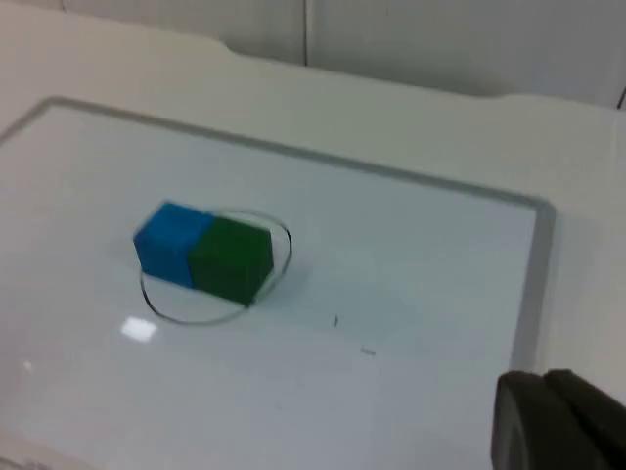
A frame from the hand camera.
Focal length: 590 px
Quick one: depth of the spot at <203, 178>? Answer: ~60.2 cm.
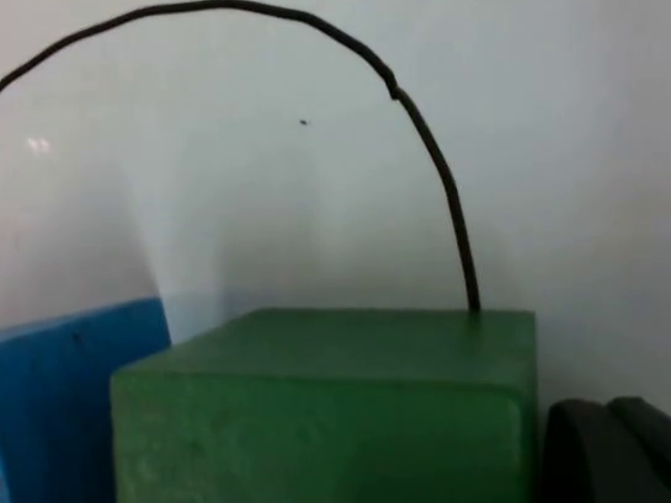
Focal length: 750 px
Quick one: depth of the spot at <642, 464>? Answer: ~9.7 cm.
